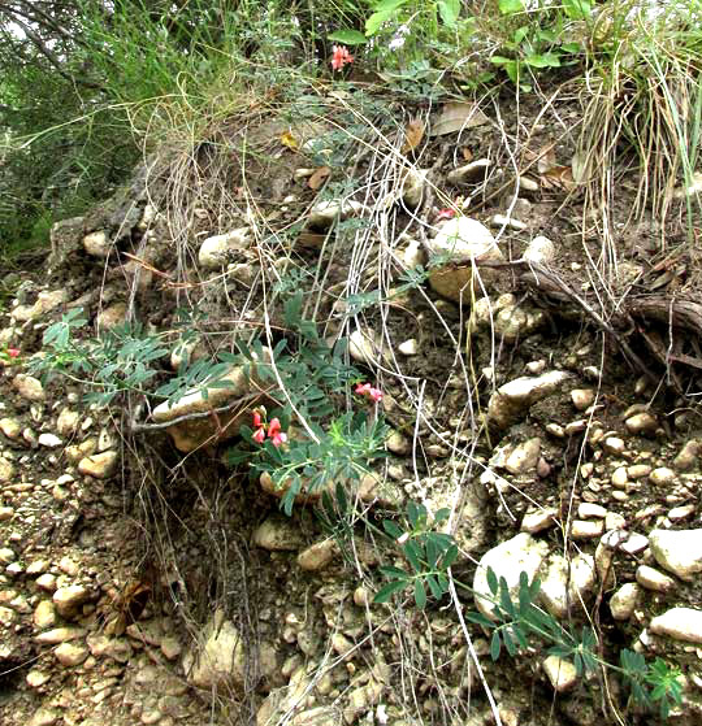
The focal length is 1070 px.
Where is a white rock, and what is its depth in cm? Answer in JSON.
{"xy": [463, 255], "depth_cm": 129.0}
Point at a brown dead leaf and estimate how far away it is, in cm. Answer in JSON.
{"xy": [458, 118], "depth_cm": 145.8}
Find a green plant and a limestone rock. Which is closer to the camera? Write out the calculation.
Green plant: at (515, 612), depth ≈ 104.1 cm
Limestone rock: at (207, 404), depth ≈ 126.9 cm
Compare the depths: 104.1 < 126.9
Closer to the camera: green plant
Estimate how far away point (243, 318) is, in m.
1.348
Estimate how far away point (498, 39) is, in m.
1.476
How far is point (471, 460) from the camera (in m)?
1.207
